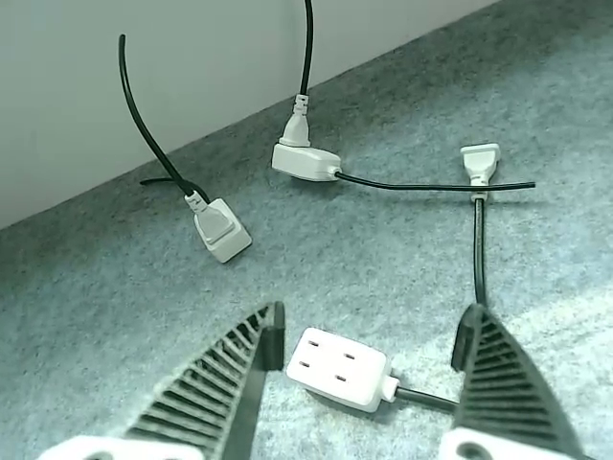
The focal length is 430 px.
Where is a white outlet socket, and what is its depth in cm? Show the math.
Position in the image: (338, 369)
Endpoints: (294, 350), (394, 390)
Size in pixels = √((394 − 294)² + (390 − 350)²) = 108 px
Real size ≈ 5.5 cm
Distance = focal length × real size / size in pixels = 430 × 5.5 / 108 = 21.9 cm
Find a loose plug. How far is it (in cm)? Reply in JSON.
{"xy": [481, 158], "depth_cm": 27.1}
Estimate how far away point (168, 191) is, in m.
0.410
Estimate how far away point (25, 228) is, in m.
0.477
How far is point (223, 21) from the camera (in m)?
0.363
